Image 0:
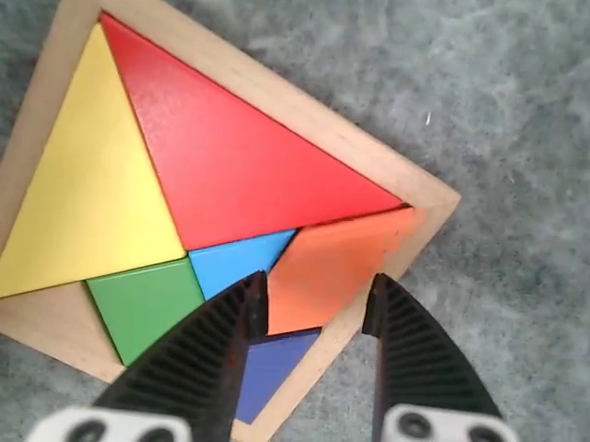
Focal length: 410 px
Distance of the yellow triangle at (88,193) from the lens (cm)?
12.4
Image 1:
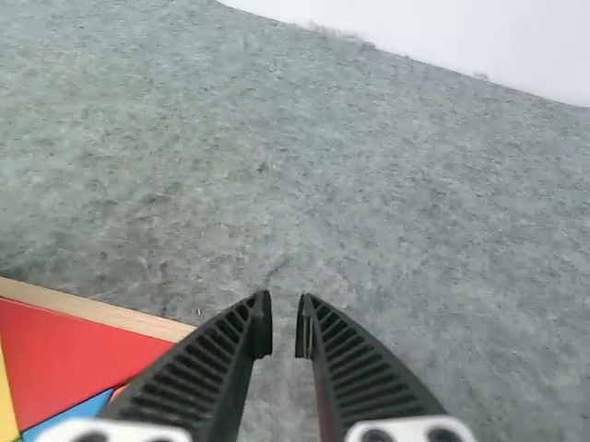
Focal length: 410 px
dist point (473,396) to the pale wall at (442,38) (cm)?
32.1
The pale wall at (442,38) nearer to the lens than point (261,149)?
No
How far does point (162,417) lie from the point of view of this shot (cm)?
7.7
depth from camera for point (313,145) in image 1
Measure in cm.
27.3
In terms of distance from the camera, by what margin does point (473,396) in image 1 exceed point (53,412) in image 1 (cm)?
2.8
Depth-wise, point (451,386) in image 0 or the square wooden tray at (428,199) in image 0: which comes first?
point (451,386) in image 0
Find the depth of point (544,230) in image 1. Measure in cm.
24.9
